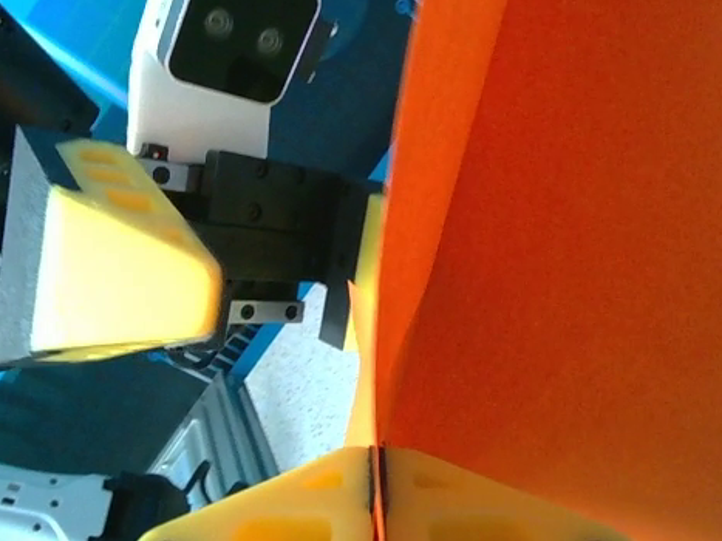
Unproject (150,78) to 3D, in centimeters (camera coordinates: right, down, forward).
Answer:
(-6.6, -6.0, 18.8)

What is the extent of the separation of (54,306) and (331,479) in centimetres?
7.2

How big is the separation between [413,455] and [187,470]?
28.52 inches

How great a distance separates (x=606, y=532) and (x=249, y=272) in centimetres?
16.8

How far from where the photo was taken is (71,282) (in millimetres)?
119

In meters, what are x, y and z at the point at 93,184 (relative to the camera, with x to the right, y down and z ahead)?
(-0.057, -0.018, 0.129)

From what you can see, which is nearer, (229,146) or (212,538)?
(212,538)

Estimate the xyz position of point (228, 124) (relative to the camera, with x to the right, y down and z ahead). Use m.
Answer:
(-0.045, -0.050, 0.206)

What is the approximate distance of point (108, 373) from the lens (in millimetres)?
770

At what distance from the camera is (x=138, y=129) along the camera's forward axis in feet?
0.641

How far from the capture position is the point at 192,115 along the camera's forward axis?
19.9 cm

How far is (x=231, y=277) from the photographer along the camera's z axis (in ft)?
0.702

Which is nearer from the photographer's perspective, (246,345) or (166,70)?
(166,70)

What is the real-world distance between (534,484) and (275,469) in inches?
19.45

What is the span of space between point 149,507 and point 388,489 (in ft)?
1.524

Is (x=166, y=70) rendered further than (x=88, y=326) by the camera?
Yes

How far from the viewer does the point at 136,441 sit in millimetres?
816

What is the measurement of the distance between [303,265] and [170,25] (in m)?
0.095

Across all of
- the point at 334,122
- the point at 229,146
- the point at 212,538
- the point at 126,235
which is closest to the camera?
the point at 212,538

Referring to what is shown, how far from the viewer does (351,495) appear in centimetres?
7.4

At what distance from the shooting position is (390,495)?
0.074m

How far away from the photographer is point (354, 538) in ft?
0.213

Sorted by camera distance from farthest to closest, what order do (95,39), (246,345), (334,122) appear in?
(246,345) > (334,122) > (95,39)
